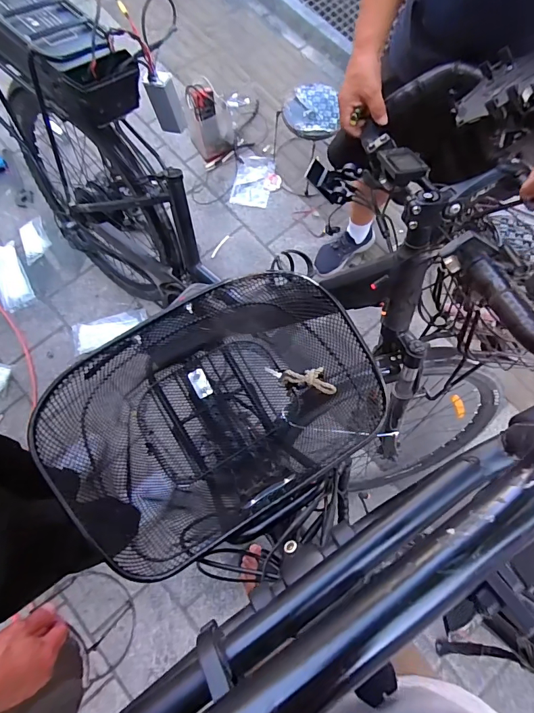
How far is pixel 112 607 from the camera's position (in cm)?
118.1

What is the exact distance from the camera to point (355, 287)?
2.312ft

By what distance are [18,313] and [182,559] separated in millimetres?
1407

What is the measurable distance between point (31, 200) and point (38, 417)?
154.0cm

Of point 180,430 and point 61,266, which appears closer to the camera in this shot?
point 180,430

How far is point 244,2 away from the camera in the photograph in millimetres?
1762

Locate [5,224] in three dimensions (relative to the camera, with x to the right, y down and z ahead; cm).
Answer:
(-104.4, -52.8, 158.4)

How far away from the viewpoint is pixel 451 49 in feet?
1.909

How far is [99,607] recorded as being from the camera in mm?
1179

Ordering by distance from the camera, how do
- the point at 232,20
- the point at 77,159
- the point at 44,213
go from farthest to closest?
the point at 232,20, the point at 44,213, the point at 77,159

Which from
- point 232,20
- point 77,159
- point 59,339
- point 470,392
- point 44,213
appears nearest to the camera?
point 470,392

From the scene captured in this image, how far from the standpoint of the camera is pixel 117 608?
1.178 m

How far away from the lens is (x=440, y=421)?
1.009 meters

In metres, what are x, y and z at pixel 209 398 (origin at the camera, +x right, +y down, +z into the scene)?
(-0.094, 0.068, 0.653)

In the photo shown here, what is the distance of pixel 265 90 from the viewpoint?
1663 mm

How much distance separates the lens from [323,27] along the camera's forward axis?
173.5cm

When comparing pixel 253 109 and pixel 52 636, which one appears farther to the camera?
pixel 253 109

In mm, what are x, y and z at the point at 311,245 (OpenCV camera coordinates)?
(173, -435, 1549)

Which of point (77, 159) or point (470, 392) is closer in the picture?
point (470, 392)

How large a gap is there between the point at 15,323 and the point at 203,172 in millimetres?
926

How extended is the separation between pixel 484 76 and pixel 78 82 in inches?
27.70

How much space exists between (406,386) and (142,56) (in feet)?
2.757

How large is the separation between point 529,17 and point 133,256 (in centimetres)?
95.1
